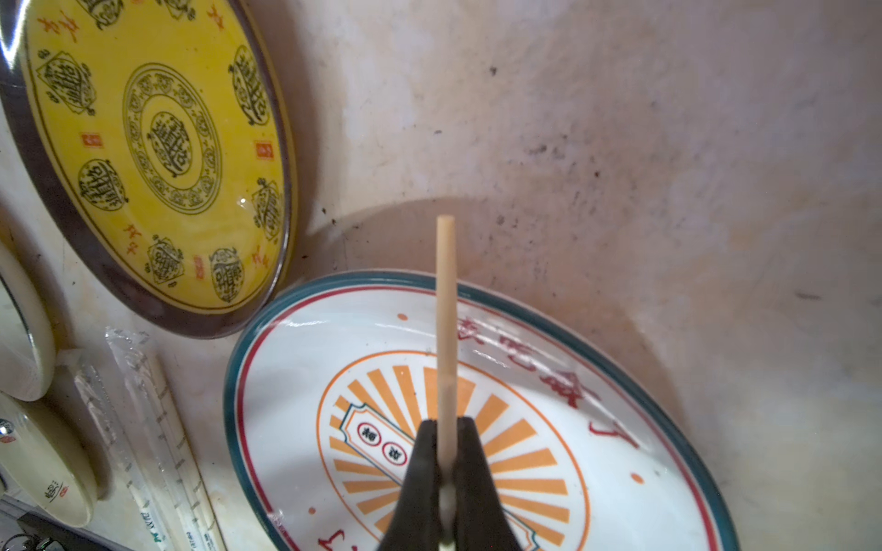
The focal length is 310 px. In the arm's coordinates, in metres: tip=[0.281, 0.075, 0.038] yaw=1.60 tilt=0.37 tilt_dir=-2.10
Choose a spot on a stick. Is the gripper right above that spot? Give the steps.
Stick: at (445, 408)
Spot straight below the gripper: (468, 391)
Gap right in the image ~ 0.003 m
Gap up in the image ~ 0.020 m (as if seen from straight overhead; perspective puts the point's pixel below the landing spot)
Image right, in the arm's axes = (cos(yaw), sin(yaw)) = (cos(1.60), sin(1.60)) = (-0.029, 1.000)
Image up, in the arm's axes = (-sin(yaw), cos(yaw)) = (-1.000, -0.029)
Move = gap right * image right + gap up * image up = 0.003 * (-0.029, 1.000) + 0.020 * (-1.000, -0.029) = (-0.020, 0.002) m
New position = tip + move = (0.281, 0.075) + (-0.020, 0.002) = (0.261, 0.077) m
Length of the move = sqrt((-0.020)**2 + 0.002**2) = 0.02010 m
Lined up (within 0.02 m)? 0.02010 >= 0.02, so no
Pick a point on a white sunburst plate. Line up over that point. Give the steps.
White sunburst plate: at (602, 479)
Spot straight below the gripper: (468, 391)
Gap right in the image ~ 0.049 m
Gap up in the image ~ -0.021 m
Image right, in the arm's axes = (cos(yaw), sin(yaw)) = (cos(1.60), sin(1.60)) = (-0.029, 1.000)
Image up, in the arm's axes = (-sin(yaw), cos(yaw)) = (-1.000, -0.029)
Move = gap right * image right + gap up * image up = 0.049 * (-0.029, 1.000) + (-0.021) * (-1.000, -0.029) = (0.020, 0.050) m
New position = tip + move = (0.281, 0.075) + (0.020, 0.050) = (0.301, 0.125) m
Length of the move = sqrt(0.020**2 + 0.050**2) = 0.054 m
Lined up before moving (within 0.02 m)? 0.054 >= 0.02, so no
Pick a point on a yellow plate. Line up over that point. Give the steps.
Yellow plate: at (154, 111)
Spot straight below the gripper: (468, 391)
Gap right in the image ~ -0.137 m
Gap up in the image ~ 0.099 m
Image right, in the arm's axes = (cos(yaw), sin(yaw)) = (cos(1.60), sin(1.60)) = (-0.029, 1.000)
Image up, in the arm's axes = (-sin(yaw), cos(yaw)) = (-1.000, -0.029)
Move = gap right * image right + gap up * image up = -0.137 * (-0.029, 1.000) + 0.099 * (-1.000, -0.029) = (-0.095, -0.140) m
New position = tip + move = (0.281, 0.075) + (-0.095, -0.140) = (0.186, -0.065) m
Length of the move = sqrt((-0.095)**2 + (-0.140)**2) = 0.169 m
Lined up before moving (within 0.02 m)? 0.169 >= 0.02, so no
